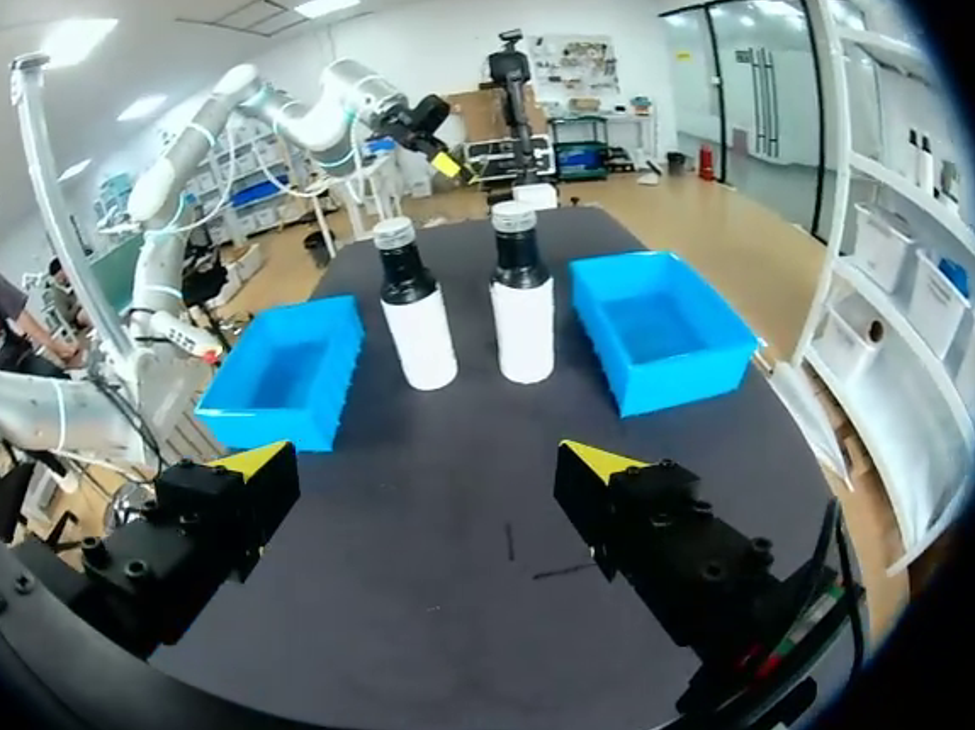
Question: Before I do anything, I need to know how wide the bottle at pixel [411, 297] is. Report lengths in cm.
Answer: 6.1 centimetres

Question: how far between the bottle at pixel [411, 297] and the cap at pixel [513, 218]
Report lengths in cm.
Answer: 12.4 centimetres

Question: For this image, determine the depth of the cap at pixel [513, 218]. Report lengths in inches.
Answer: 12.1 inches

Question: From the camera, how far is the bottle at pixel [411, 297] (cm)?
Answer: 35.2 centimetres

